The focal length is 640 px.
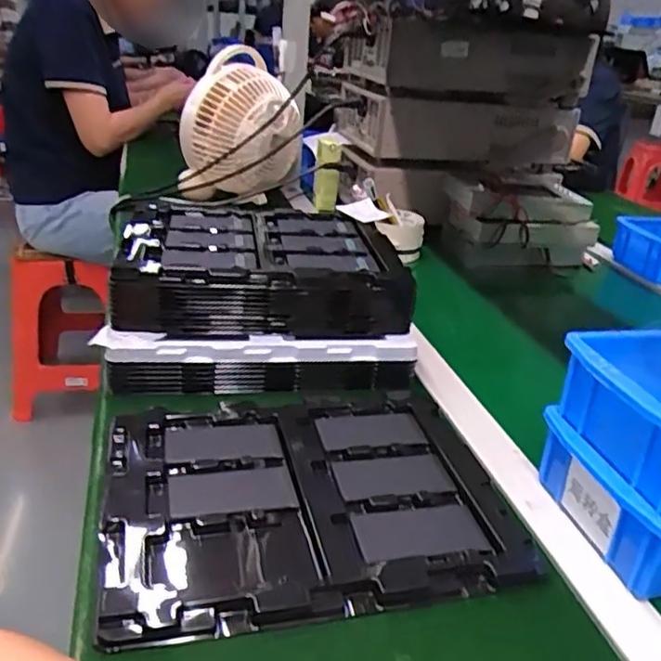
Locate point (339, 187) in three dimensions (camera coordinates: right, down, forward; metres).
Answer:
(0.016, -0.252, 1.127)

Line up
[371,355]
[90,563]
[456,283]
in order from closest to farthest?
[90,563] → [371,355] → [456,283]

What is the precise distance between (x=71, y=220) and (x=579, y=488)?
1.326m

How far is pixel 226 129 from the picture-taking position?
1.036 metres

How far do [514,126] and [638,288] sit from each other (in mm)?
324

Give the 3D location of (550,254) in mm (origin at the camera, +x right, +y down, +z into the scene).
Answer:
(334, -115, 967)

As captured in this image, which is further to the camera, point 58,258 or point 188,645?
point 58,258

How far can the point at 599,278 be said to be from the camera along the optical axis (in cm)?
98.1

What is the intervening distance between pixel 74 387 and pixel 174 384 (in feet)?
4.198

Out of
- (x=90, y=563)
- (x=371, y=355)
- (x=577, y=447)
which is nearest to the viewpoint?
(x=90, y=563)

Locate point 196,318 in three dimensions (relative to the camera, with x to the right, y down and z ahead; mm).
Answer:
(-121, -10, 577)

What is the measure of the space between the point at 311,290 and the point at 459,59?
539 millimetres

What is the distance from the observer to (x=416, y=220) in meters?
0.961

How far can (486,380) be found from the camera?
35.99 inches

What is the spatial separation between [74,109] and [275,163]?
625 millimetres

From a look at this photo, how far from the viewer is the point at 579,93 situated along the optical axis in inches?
40.16

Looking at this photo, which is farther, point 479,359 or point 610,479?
point 479,359

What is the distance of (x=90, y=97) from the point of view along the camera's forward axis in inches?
54.41

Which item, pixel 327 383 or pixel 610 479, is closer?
pixel 610 479

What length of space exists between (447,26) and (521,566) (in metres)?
0.800

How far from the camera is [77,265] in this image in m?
1.591

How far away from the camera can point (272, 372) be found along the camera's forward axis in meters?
0.580

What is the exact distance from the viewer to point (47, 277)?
1652 mm
